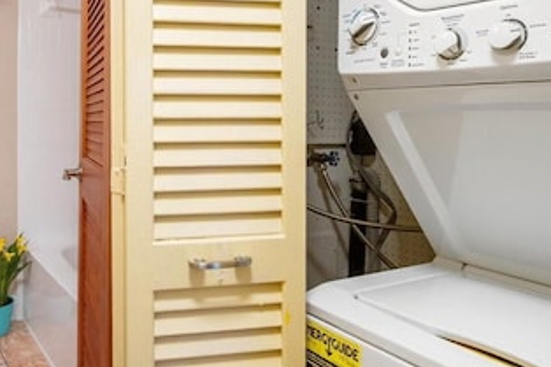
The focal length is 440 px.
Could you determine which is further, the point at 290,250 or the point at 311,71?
the point at 311,71

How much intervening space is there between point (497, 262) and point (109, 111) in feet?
2.54

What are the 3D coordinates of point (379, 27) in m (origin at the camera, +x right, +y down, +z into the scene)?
(0.18, -0.29, 0.84)

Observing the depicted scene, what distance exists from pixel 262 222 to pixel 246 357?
0.83ft

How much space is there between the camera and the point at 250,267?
852 millimetres

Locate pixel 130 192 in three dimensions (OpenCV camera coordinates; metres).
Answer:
(-0.26, 0.02, 0.75)

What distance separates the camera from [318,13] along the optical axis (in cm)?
129

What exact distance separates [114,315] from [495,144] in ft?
2.35

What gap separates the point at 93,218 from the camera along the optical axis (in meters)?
1.08

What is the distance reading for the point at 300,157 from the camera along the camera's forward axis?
869mm

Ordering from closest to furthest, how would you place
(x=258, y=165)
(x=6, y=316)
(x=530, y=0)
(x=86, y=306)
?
(x=530, y=0), (x=258, y=165), (x=86, y=306), (x=6, y=316)

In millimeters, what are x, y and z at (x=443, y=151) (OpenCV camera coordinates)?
(289, -67, 906)

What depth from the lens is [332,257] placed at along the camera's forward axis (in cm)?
143

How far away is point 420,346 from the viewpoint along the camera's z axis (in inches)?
28.8

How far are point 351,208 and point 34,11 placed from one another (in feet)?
6.93

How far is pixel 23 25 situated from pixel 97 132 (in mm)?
1704

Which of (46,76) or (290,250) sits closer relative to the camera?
(290,250)

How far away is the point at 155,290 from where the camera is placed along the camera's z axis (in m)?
0.79

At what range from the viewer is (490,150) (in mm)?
852

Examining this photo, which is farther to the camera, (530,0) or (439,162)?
(439,162)

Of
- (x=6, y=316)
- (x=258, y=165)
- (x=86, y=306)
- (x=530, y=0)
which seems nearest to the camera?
(x=530, y=0)

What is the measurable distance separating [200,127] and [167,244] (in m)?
0.22

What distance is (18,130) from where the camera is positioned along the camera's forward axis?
2286mm
